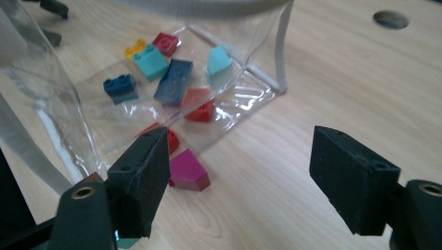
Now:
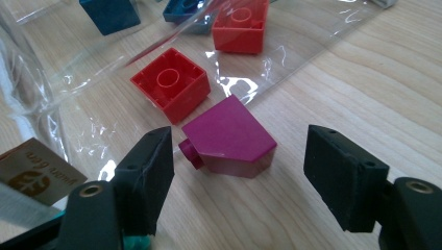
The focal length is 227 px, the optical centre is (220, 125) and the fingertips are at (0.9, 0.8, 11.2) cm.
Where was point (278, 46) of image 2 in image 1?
[221, 115]
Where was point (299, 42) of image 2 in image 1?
[232, 113]
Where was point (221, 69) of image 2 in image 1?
[187, 130]
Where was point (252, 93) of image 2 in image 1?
[204, 144]
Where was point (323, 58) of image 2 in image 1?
[244, 123]
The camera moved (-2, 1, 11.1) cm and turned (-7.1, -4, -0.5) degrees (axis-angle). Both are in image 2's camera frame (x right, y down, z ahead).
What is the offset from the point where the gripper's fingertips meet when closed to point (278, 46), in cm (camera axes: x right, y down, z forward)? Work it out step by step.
Match in image 1: (221, 115)
Lens distortion: small
Corrected for the turn = (221, 115) rotated by (7.1, 4, 0.5) degrees = (237, 87)
Parallax in x = 237 − 278 = -41 px
Pixels from centre = 237 − 220 = 17 px
Depth = (focal length × move right − pixels from centre × move ahead) / parallax = (227 × (-2) − 17 × 11.1) / (-41) = (-454 − 188.7) / (-41) = -642.7 / (-41) = 15.7 cm
Right of the camera = (x − centre x) × depth / focal length = (278 − 220) × 15.7 / 227 = 4.0 cm
Down from the camera = (y − centre y) × depth / focal length = (46 − 125) × 15.7 / 227 = -5.5 cm
From the fingertips = (right, down, depth) − fingertips = (4.0, -5.5, 15.7) − (0.9, 0.8, 11.2) = (3.1, -6.3, 4.5) cm
Would closing now pinch that exact spot? no
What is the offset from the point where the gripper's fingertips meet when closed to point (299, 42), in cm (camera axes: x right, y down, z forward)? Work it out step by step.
Match in image 1: (232, 113)
Lens distortion: small
Corrected for the turn = (232, 113) rotated by (7.1, 4, 0.5) degrees = (249, 84)
Parallax in x = 249 − 299 = -50 px
Pixels from centre = 249 − 220 = 29 px
Depth = (focal length × move right − pixels from centre × move ahead) / parallax = (227 × (-2) − 29 × 11.1) / (-50) = (-454 − 321.9) / (-50) = -775.9 / (-50) = 15.5 cm
Right of the camera ≈ 5.5 cm
Down from the camera ≈ -5.8 cm
From the fingertips = (right, down, depth) − fingertips = (5.5, -5.8, 15.5) − (0.9, 0.8, 11.2) = (4.6, -6.6, 4.3) cm
Would closing now pinch that exact spot? no
